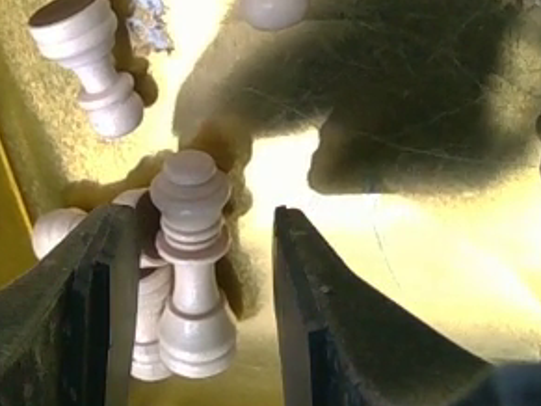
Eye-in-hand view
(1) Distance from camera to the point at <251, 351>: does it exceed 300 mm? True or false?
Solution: False.
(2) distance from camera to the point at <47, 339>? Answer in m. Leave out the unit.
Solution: 0.086
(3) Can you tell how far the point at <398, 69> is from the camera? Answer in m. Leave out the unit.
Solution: 0.138
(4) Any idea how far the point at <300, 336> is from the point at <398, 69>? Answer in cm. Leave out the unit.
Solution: 6.1
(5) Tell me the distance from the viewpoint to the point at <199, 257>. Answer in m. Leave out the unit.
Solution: 0.161
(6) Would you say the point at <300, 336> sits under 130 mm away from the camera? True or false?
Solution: True.
